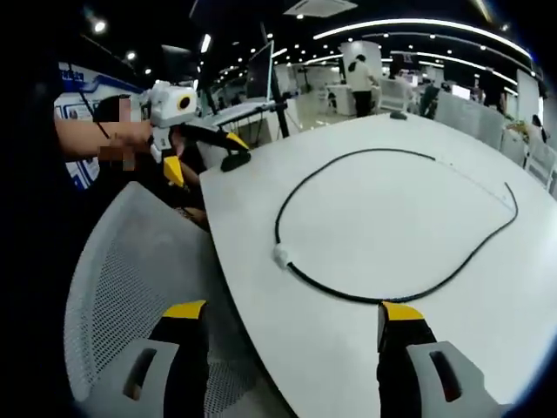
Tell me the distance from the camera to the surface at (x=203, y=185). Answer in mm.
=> 483 mm
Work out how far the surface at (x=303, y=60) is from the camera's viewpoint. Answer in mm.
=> 4281 mm
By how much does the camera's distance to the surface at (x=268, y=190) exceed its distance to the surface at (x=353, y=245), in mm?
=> 150 mm
